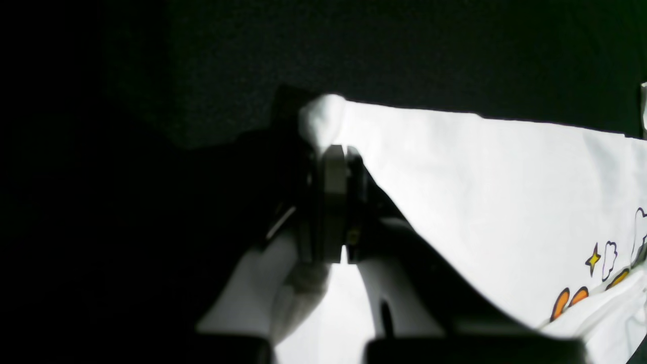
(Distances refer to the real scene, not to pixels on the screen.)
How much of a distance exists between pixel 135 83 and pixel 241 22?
45 millimetres

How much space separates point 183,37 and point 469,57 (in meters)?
0.156

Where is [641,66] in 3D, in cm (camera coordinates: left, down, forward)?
(-34.2, -12.9, 29.2)

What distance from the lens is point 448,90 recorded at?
157 millimetres

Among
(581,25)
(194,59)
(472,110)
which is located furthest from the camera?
(581,25)

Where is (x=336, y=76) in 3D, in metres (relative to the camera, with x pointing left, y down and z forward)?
(-0.004, -0.050, 0.126)

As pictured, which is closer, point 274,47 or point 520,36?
point 274,47

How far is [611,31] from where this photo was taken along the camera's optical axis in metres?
0.257

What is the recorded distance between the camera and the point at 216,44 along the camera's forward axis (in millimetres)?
103

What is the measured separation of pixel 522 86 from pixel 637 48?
0.234 metres

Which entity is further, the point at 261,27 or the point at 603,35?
the point at 603,35

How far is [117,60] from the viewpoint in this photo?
90mm

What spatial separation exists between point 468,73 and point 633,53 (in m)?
0.274

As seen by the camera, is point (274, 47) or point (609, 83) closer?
point (274, 47)

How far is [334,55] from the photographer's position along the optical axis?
0.125m

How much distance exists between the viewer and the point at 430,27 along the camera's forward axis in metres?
0.152

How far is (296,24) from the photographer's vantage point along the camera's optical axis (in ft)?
0.384

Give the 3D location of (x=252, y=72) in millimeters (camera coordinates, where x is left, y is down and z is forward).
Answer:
(30, -45, 109)

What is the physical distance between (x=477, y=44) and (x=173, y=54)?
0.169m

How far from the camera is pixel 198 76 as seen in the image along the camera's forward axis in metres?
0.101

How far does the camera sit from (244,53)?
0.353 feet

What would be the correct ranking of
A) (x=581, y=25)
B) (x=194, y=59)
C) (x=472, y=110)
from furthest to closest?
(x=581, y=25) > (x=472, y=110) > (x=194, y=59)

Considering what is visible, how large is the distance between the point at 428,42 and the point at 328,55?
6.4 centimetres
